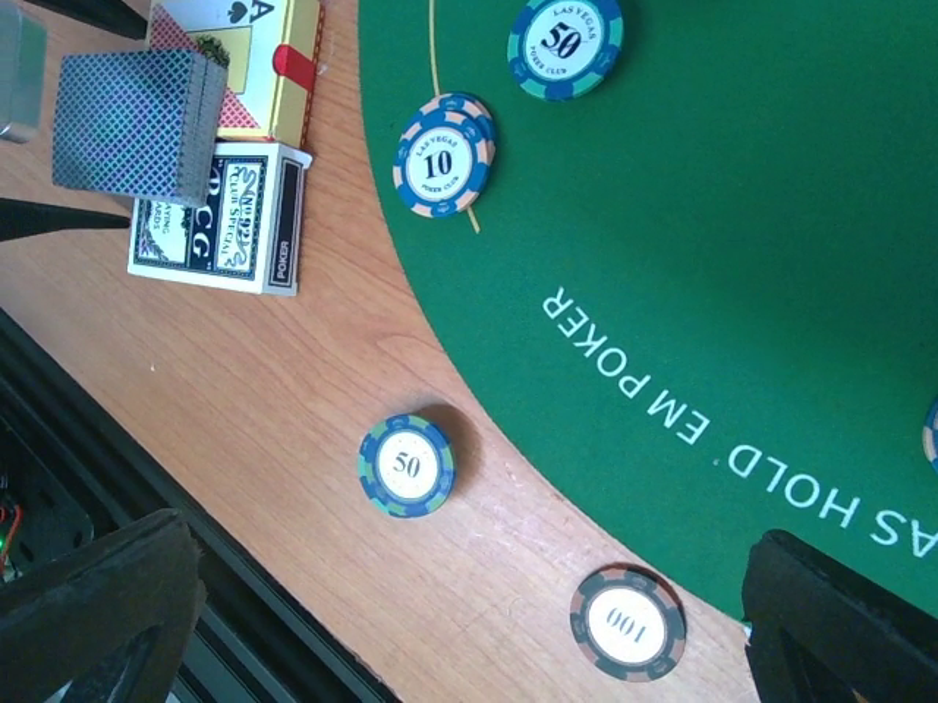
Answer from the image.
Suppose the blue diamond-backed card located at (135, 110) gets towed away from the blue disc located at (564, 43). Which side of the blue diamond-backed card located at (135, 110) is at the back, left or right?

right

Viewing this image upside down (turned, not mirrored), which side of the blue diamond-backed card located at (135, 110) is the blue disc on, right or left?

left

